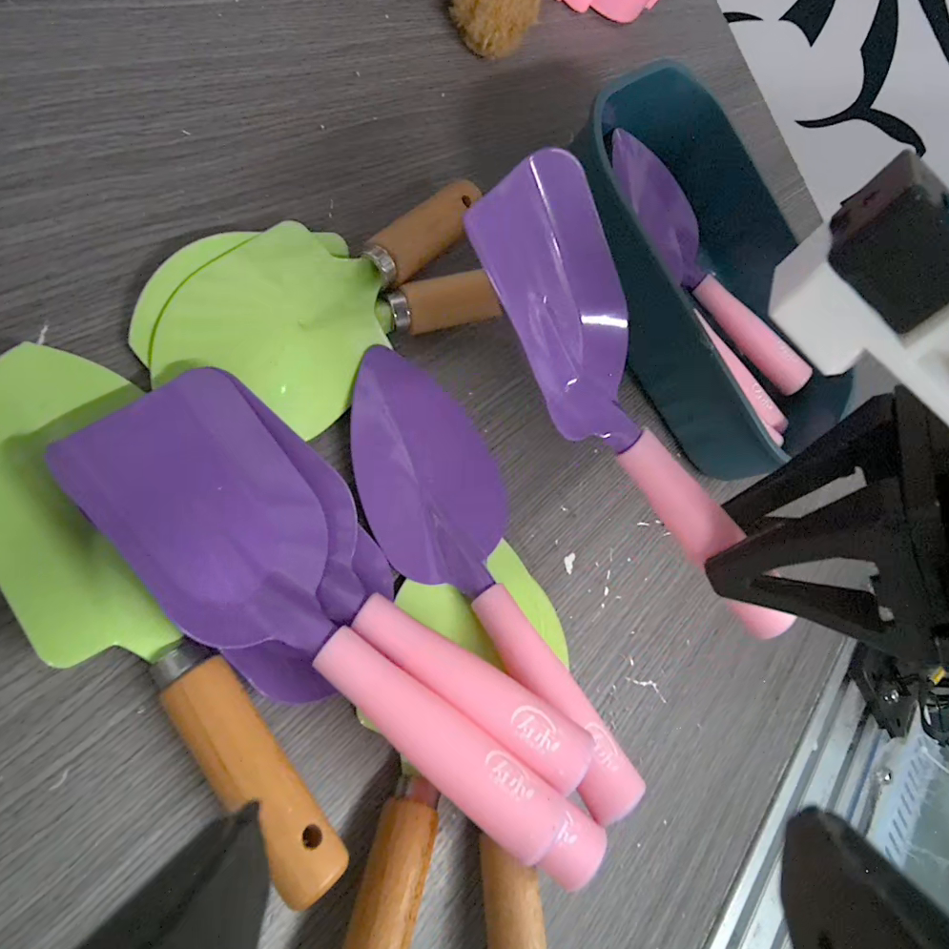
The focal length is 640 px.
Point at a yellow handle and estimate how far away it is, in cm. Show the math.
Pixel: (206, 702)
Edge pixels: (186, 673), (326, 891)
Apparent span = √((326 − 186)² + (891 − 673)²) = 259 px
Actual span ≈ 7.7 cm
Distance from the camera = focal length × actual span ÷ apparent span = 640 × 7.7 ÷ 259 = 19.0 cm
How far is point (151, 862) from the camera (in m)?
0.202
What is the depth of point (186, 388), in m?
0.218
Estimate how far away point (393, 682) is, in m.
0.220
